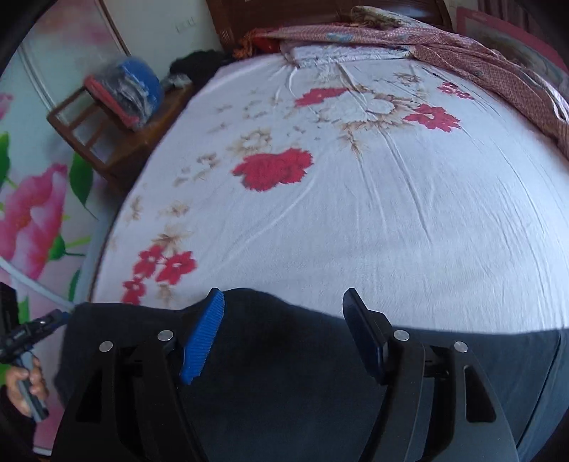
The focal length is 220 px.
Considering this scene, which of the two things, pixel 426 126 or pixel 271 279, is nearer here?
pixel 271 279

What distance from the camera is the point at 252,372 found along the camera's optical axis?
0.147 metres

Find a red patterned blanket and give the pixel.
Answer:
[480,60]

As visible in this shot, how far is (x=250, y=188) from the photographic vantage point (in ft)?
0.914

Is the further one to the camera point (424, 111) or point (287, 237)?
point (424, 111)

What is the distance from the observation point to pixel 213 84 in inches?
26.68

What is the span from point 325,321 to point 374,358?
89mm

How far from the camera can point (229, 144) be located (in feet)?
1.177

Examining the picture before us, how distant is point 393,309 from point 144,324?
0.780 ft

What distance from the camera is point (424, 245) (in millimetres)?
182

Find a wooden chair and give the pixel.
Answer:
(107, 132)

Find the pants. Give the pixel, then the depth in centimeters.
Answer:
(320, 373), 13.6 centimeters

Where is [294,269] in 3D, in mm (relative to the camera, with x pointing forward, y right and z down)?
(205, 9, 29)

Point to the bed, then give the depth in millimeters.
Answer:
(391, 213), 210 millimeters

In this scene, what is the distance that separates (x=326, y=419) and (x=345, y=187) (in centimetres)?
23.0

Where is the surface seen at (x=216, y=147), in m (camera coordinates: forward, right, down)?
(0.366, -0.126, -0.169)

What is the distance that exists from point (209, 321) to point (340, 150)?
0.879 ft

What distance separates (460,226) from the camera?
0.180 meters

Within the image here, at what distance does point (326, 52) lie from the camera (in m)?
0.584

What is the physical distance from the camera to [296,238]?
0.223 m

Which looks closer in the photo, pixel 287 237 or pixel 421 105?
pixel 287 237
